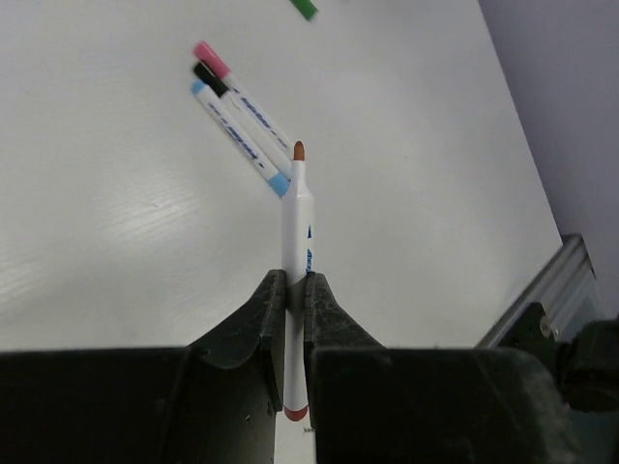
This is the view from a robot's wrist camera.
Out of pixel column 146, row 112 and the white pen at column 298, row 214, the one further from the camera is pixel column 146, row 112.
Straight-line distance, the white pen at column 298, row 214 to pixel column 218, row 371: 9 centimetres.
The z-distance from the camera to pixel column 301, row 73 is 35 centimetres.
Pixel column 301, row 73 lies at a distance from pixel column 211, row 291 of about 22 centimetres.
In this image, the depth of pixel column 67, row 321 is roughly 23 centimetres.
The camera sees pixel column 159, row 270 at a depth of 26 centimetres.
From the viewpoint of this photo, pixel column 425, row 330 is 40 centimetres away.
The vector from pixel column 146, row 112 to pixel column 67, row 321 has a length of 15 centimetres.
